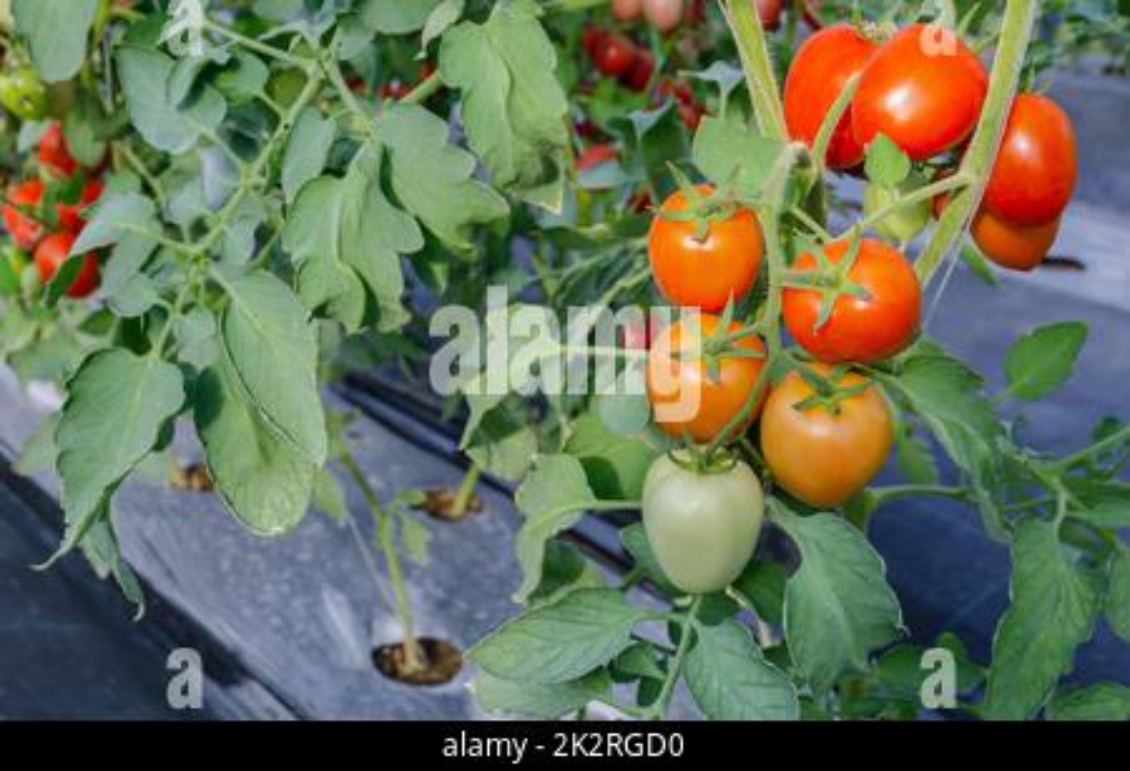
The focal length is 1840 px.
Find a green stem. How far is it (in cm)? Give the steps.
Location: (390, 561)
Endpoints: (347, 450), (420, 669)
Apparent size = sqrt((420 - 347)^2 + (669 - 450)^2) = 231 px
Actual size ≈ 15.8 cm
Distance from the camera = focal length * actual size / apparent size = 1840 * 15.8 / 231 = 125.9 cm
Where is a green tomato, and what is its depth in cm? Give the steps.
Location: (701, 521)
Endpoints: (681, 458), (714, 591)
Apparent size = sqrt((714 - 681)^2 + (591 - 458)^2) = 137 px
Actual size ≈ 5.0 cm
Distance from the camera = focal length * actual size / apparent size = 1840 * 5.0 / 137 = 67.2 cm
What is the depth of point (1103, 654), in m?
1.25
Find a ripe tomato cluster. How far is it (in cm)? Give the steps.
Location: (935, 129)
Endpoints: (802, 46), (1063, 209)
Apparent size = sqrt((1063 - 802)^2 + (209 - 46)^2) = 308 px
Actual size ≈ 11.3 cm
Distance from the camera = focal length * actual size / apparent size = 1840 * 11.3 / 308 = 67.5 cm
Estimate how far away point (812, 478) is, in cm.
66.8
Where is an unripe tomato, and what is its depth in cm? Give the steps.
Location: (824, 440)
Endpoints: (762, 445), (892, 433)
Apparent size = sqrt((892 - 762)^2 + (445 - 433)^2) = 131 px
Actual size ≈ 4.7 cm
Distance from the camera = focal length * actual size / apparent size = 1840 * 4.7 / 131 = 66.0 cm
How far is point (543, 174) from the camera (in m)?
0.78
